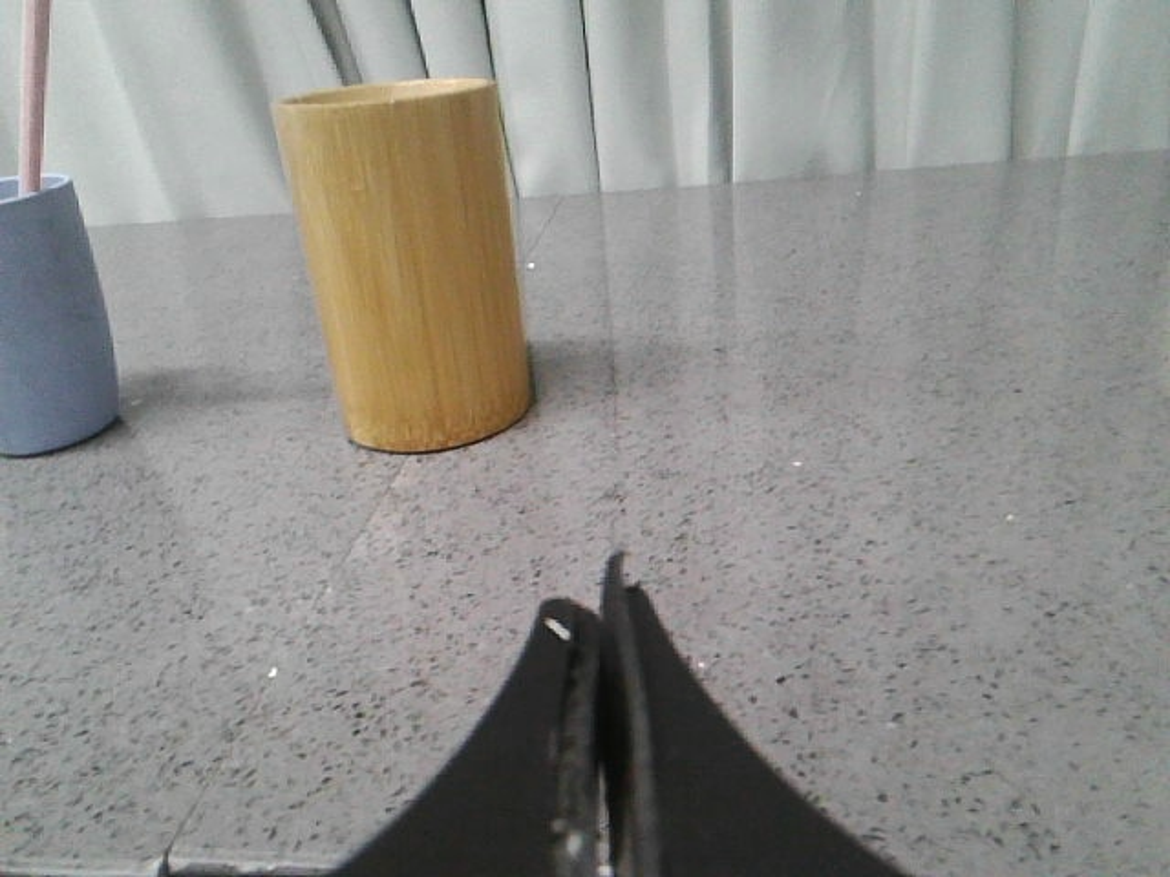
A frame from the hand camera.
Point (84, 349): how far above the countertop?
about 4.0 centimetres

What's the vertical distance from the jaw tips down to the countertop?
about 8.3 centimetres

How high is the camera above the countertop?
about 16.2 centimetres

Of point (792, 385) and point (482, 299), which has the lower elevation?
point (792, 385)

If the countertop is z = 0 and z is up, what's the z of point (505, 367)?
about 2.6 centimetres

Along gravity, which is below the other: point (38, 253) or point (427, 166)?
point (38, 253)

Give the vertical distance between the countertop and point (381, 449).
about 0.0 centimetres

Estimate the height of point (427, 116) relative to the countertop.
about 12.5 centimetres

